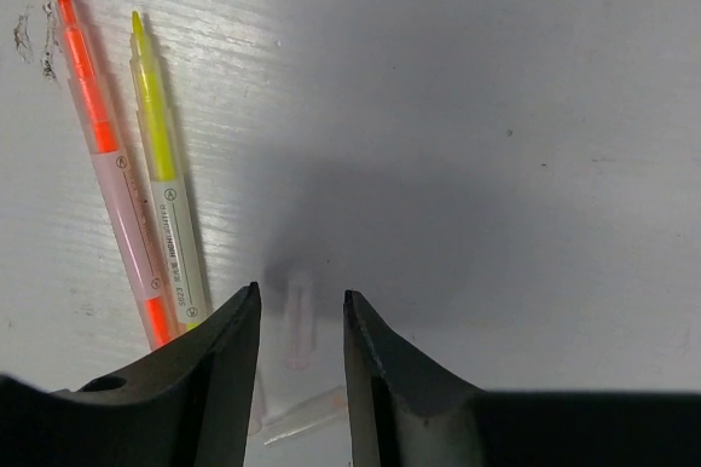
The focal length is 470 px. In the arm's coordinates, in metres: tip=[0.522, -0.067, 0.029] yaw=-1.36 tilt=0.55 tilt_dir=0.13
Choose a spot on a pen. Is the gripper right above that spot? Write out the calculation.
Pen: pixel (87, 82)
Where the gripper would land: (301, 281)
Error right in the image ≈ -0.060 m
Error up in the image ≈ 0.064 m
Image right, in the arm's axes = (cos(yaw), sin(yaw)) = (cos(-1.36), sin(-1.36)) = (0.209, -0.978)
Image up, in the arm's axes = (-sin(yaw), cos(yaw)) = (0.978, 0.209)
Move = error right × image right + error up × image up = -0.060 × (0.209, -0.978) + 0.064 × (0.978, 0.209) = (0.050, 0.072) m
New position = tip + move = (0.522, -0.067) + (0.050, 0.072) = (0.572, 0.005) m
Distance to move = √(0.050² + 0.072²) = 0.088 m
Lined up (within 0.02 m)? 0.088 ≥ 0.02, so no
